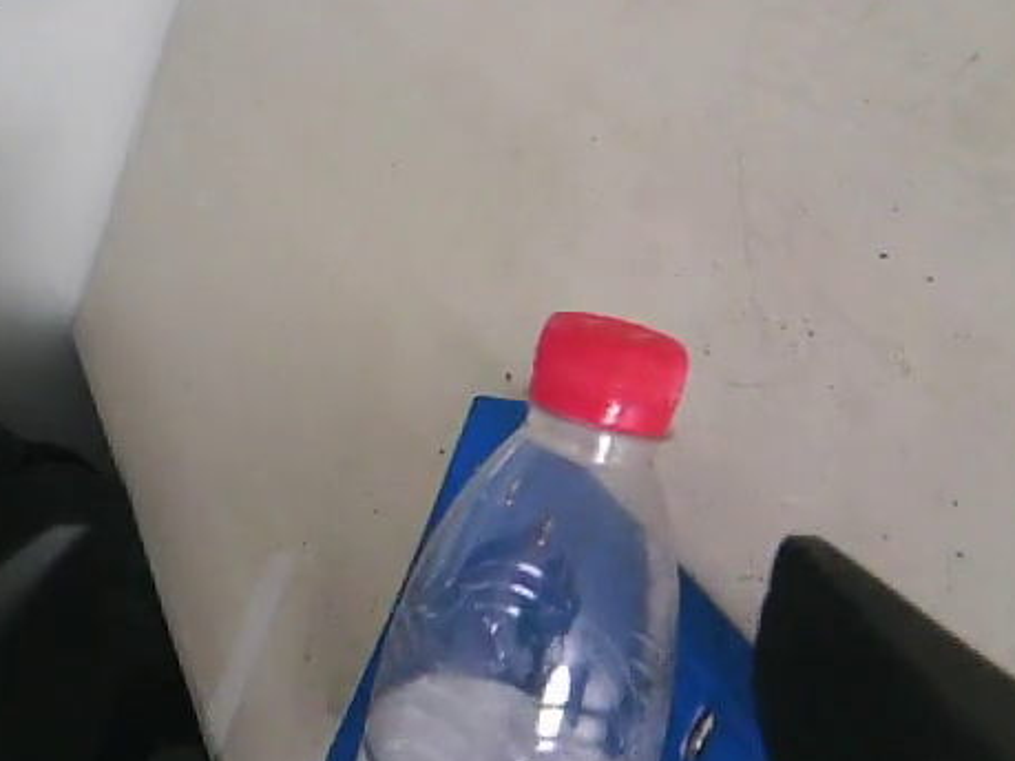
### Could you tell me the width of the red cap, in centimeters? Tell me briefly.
3.2 cm, roughly.

